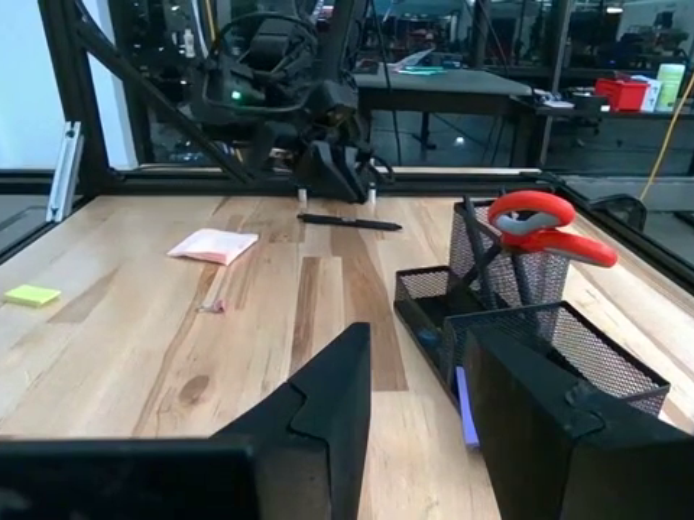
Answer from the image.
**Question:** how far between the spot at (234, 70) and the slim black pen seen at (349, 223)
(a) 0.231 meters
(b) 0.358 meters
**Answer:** a

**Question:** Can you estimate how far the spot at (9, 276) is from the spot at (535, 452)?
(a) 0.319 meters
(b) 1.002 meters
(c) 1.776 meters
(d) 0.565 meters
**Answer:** d

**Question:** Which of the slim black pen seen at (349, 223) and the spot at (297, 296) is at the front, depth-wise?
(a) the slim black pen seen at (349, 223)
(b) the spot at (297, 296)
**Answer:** b

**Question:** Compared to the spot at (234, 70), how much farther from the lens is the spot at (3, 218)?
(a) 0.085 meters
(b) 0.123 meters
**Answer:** b

